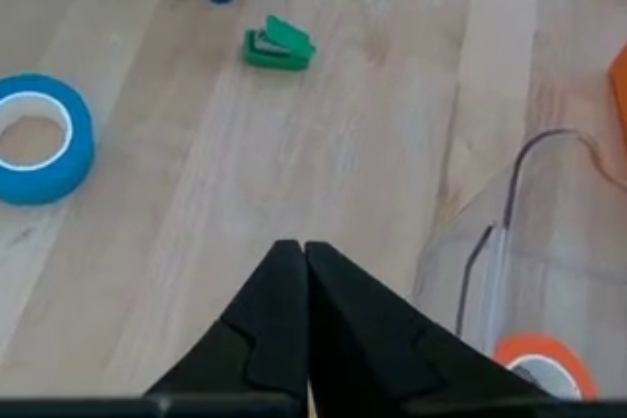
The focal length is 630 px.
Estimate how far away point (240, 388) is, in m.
0.06
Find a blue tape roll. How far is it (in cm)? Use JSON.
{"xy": [28, 95], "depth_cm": 31.0}
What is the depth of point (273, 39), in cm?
35.1
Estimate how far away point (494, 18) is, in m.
0.41
